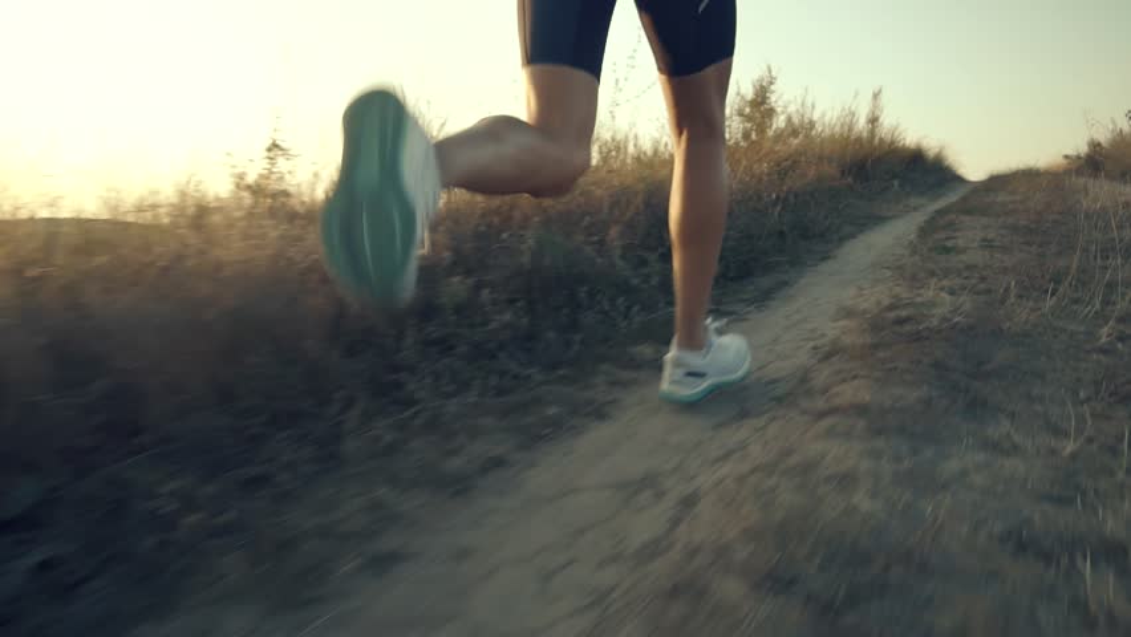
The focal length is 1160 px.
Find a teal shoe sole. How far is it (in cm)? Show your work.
Location: (372, 206)
Endpoints: (372, 92), (372, 301)
Size in pixels = 301 - 92 = 209 px
Real size ~ 25.3 cm
Distance from the camera = focal length * real size / size in pixels = 1160 * 25.3 / 209 = 140.4 cm
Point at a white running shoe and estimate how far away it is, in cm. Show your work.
Location: (705, 366)
Endpoints: (660, 390), (749, 344)
Size in pixels = sqrt((749 - 660)**2 + (390 - 344)**2) = 100 px
Real size ~ 17.1 cm
Distance from the camera = focal length * real size / size in pixels = 1160 * 17.1 / 100 = 198.4 cm
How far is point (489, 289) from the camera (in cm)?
228.7
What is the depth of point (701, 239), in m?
1.957
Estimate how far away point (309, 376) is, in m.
1.871
